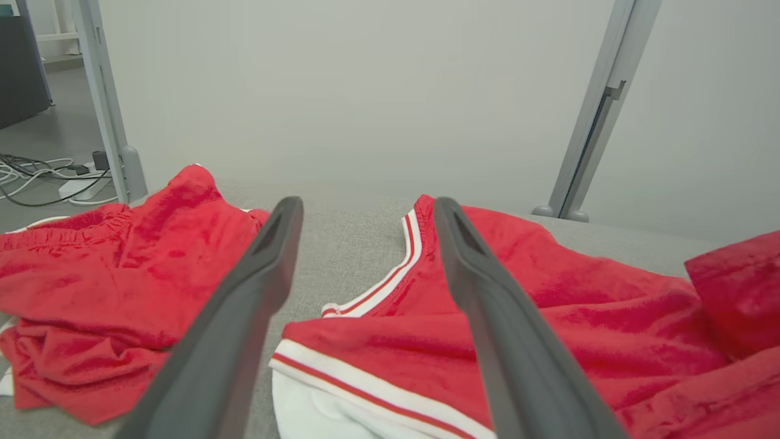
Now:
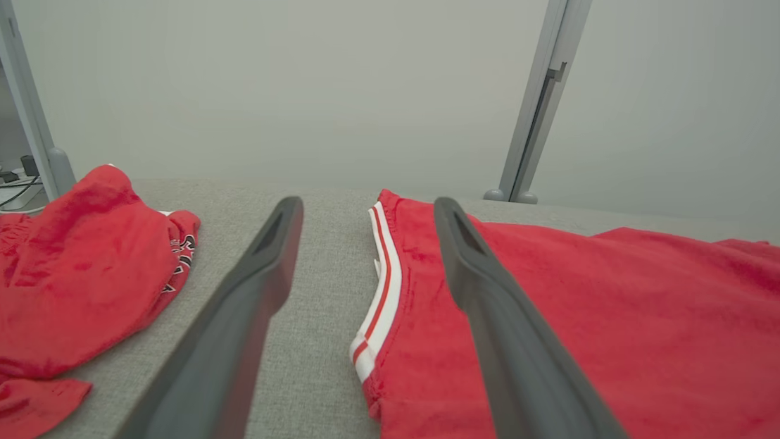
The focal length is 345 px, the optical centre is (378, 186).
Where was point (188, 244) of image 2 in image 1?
hidden
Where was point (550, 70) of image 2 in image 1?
[607, 88]
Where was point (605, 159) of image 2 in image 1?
[662, 181]
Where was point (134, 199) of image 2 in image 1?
[217, 196]
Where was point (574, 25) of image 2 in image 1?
[635, 43]
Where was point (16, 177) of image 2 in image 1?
[87, 170]
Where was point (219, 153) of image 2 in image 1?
[275, 157]
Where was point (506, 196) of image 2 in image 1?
[556, 213]
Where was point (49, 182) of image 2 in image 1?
[118, 176]
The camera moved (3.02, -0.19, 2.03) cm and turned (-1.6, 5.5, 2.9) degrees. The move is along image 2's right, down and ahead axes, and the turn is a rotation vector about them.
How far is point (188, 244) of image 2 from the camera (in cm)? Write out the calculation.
Same point in image 1: hidden, so can't triangulate
Depth by eye ~ 27.9 cm
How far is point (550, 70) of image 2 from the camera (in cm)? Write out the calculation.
Same point in image 1: (607, 88)
Lens distortion: small
With the camera's turn undone = (607, 88) rotated by (1.6, -5.5, -2.9) degrees = (559, 73)
Shift in x = 559 - 550 = 9 px, too small to triangulate
Depth by eye ~ 61.8 cm
